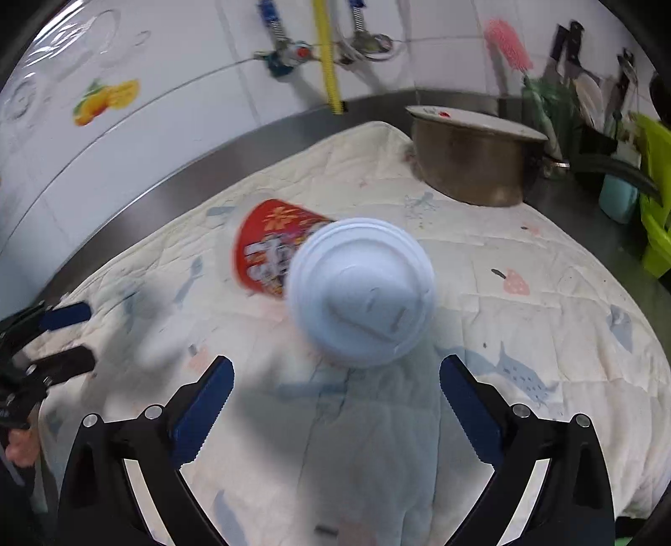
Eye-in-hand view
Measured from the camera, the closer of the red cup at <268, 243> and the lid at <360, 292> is the lid.
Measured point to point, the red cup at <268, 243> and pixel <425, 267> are 4 inches apart.
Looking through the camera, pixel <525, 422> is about 2 inches away.
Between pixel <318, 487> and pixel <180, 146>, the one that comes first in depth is pixel <318, 487>.
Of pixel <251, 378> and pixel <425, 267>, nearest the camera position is pixel <425, 267>.
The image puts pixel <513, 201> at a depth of 9 inches.
